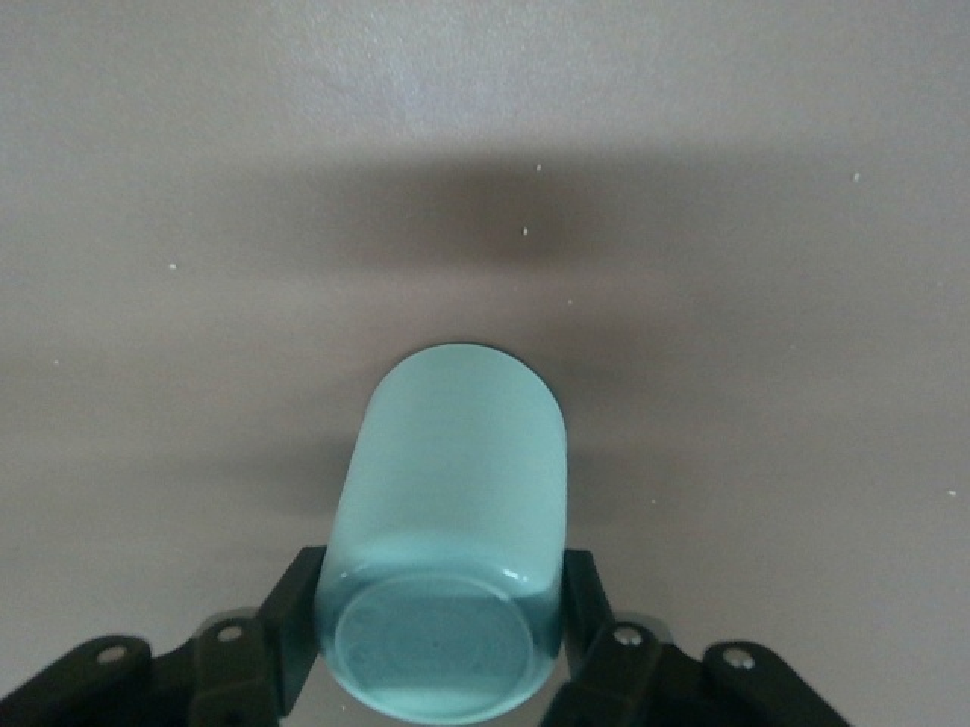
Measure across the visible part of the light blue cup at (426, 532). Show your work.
Real size ≈ 5.4 cm
Opposite edges: (334, 528), (564, 540)
Size in the image = sqrt((564 - 334)^2 + (540 - 528)^2) = 230 px
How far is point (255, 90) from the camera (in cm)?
16.1
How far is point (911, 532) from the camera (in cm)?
20.7
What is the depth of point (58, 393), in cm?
20.1
